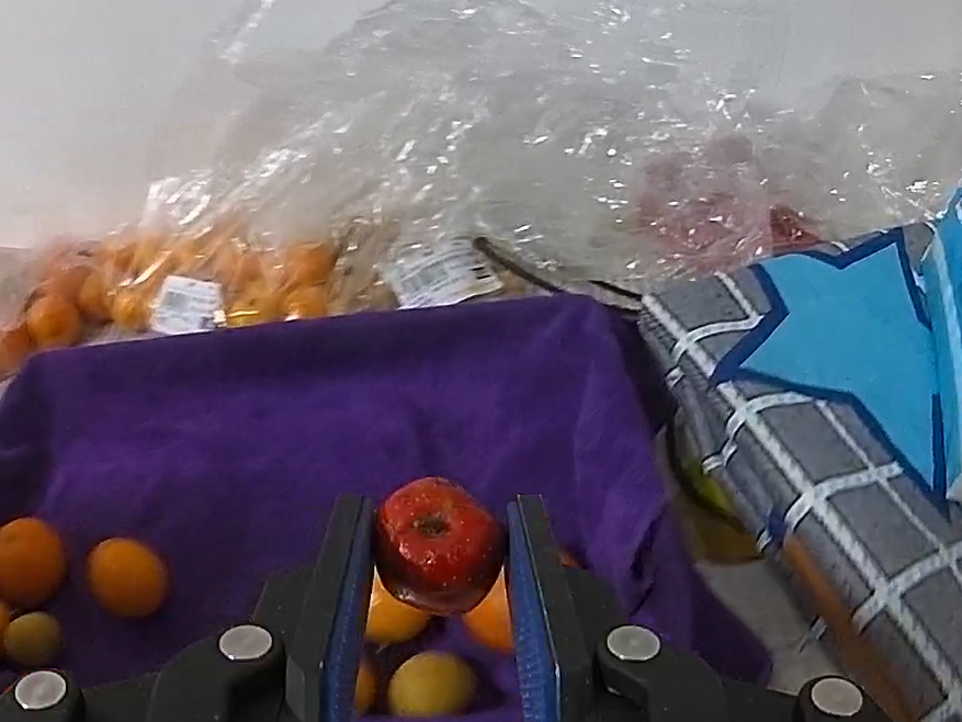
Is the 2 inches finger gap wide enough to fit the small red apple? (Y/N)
Y
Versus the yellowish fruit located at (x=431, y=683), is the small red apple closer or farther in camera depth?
Closer
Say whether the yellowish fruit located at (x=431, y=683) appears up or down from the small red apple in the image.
Down
